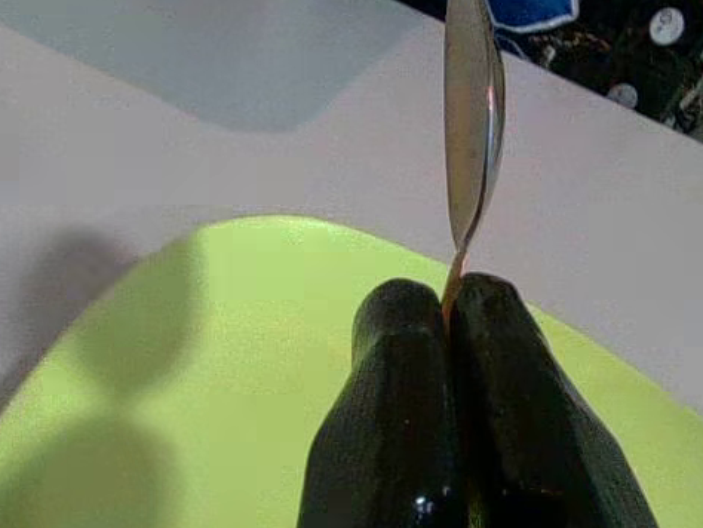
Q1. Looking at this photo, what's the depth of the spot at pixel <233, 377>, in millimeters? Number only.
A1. 168

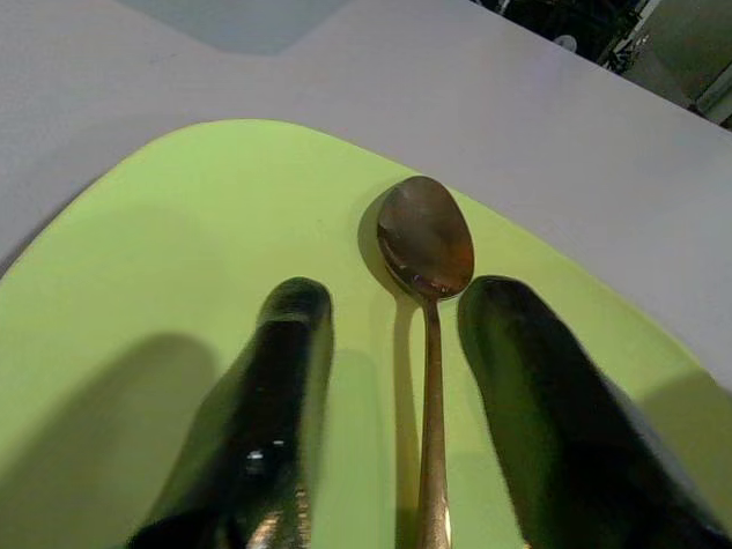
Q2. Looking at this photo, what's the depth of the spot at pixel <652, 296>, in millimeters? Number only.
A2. 233

